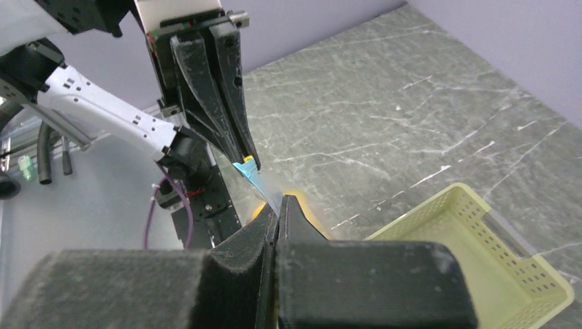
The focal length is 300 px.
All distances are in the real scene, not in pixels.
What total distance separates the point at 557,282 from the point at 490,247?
0.10m

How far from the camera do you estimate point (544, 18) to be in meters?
0.59

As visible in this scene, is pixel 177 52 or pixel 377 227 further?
pixel 377 227

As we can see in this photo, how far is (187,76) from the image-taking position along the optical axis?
22.3cm

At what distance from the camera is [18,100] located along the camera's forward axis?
1.412ft

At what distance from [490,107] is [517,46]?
0.15 metres

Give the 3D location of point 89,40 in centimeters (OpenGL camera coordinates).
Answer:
(-43.9, 26.1, -62.5)

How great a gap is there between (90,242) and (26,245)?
0.15 meters

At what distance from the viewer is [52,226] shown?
0.66m

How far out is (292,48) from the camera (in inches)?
34.16

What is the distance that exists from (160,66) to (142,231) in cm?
50.1

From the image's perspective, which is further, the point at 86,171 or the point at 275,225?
the point at 86,171

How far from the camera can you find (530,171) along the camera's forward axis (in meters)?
0.57

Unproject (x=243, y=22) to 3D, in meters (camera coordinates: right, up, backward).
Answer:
(-0.043, 0.114, -0.242)

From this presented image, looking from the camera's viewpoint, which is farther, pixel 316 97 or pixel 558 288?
pixel 316 97

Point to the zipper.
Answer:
[250,175]

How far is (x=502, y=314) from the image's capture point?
1.508ft

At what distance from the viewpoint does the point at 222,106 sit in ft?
0.82
